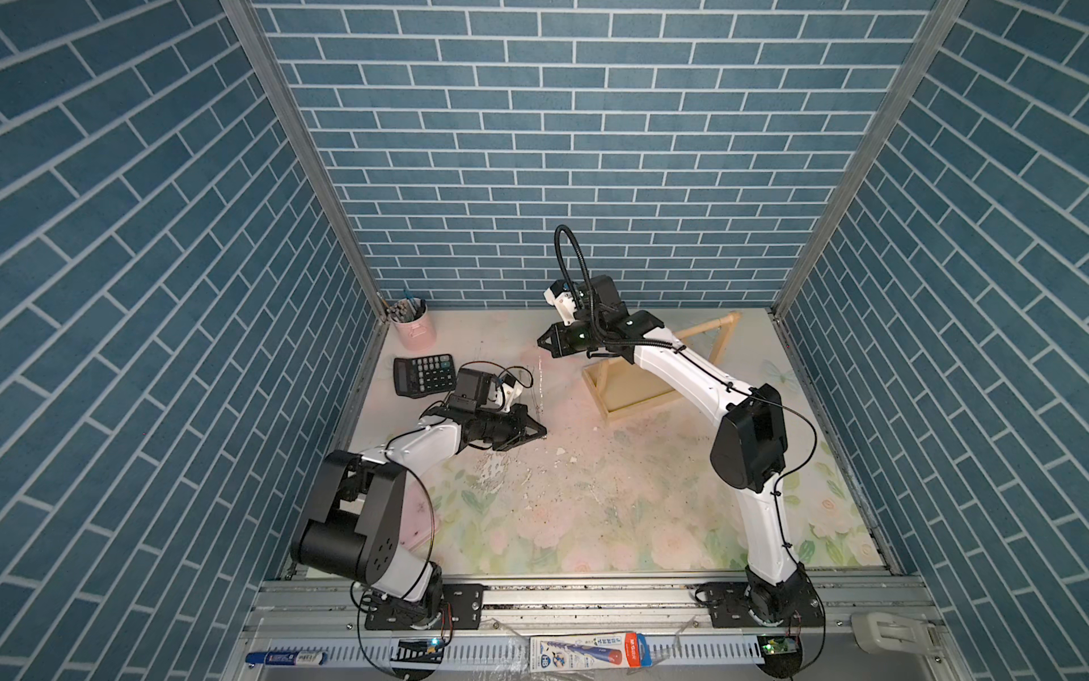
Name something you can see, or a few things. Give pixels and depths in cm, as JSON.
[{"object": "black desk calculator", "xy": [415, 376], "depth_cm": 105.1}, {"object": "pens in pink cup", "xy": [410, 308], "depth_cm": 108.8}, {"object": "pink pen holder cup", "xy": [418, 334], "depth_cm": 107.1}]
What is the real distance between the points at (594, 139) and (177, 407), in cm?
86.5
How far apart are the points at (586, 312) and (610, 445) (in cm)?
37.2
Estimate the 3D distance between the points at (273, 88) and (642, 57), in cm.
69.4
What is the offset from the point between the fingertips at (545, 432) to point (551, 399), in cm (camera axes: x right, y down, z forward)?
0.6, -4.7, 16.6
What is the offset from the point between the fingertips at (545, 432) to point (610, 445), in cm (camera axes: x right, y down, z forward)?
14.4, 4.9, 8.7
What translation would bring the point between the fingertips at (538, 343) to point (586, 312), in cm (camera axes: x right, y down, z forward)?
9.5, -5.2, -14.6
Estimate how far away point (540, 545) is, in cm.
82.2
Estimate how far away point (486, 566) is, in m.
0.80
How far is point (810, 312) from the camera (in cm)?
113.4
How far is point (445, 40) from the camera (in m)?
0.75
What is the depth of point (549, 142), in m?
0.89
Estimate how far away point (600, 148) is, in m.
0.90
